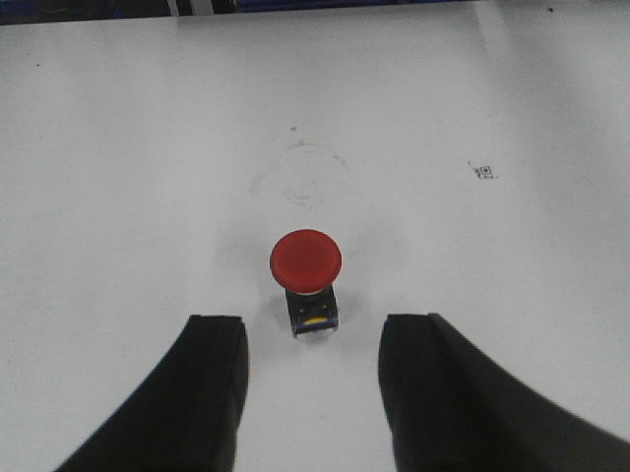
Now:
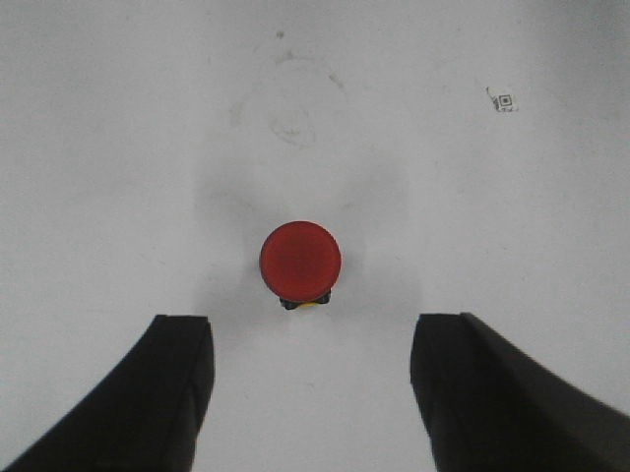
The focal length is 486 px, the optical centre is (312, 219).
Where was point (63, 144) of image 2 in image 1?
[111, 210]
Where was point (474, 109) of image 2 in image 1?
[459, 177]
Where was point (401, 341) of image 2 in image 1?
hidden
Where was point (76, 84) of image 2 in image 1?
[128, 167]
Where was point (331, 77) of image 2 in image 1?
[335, 157]
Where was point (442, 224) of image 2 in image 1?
[440, 267]
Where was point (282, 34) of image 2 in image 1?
[295, 129]
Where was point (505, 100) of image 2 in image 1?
[485, 170]
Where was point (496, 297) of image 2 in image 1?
[499, 331]
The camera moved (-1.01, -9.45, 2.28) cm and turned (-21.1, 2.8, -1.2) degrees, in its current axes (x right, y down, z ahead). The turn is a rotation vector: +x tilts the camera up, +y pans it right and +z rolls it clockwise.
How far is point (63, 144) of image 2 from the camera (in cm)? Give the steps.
Match in image 1: (111, 210)
Lens distortion: small
Without the rotation = (111, 210) rotated by (21.1, -2.8, 1.2) degrees = (67, 13)
Parallax in y = 13 - 144 = -131 px
Pixels from centre = 13 - 219 = -206 px
Depth = (focal length · move down - pixels from centre · move ahead) / parallax = (486 · (-9.45) - (-206) · 2.28) / (-131) = (-4592.7 - (-469.68)) / (-131) = -4123.02 / (-131) = 31.5 cm
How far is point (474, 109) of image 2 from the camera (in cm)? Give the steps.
Match in image 1: (459, 177)
Lens distortion: small
Without the rotation = (459, 177) rotated by (21.1, -2.8, 1.2) degrees = (450, -13)
Parallax in y = -13 - 109 = -122 px
Pixels from centre = -13 - 219 = -232 px
Depth = (focal length · move down - pixels from centre · move ahead) / parallax = (486 · (-9.45) - (-232) · 2.28) / (-122) = (-4592.7 - (-528.96)) / (-122) = -4063.74 / (-122) = 33.3 cm
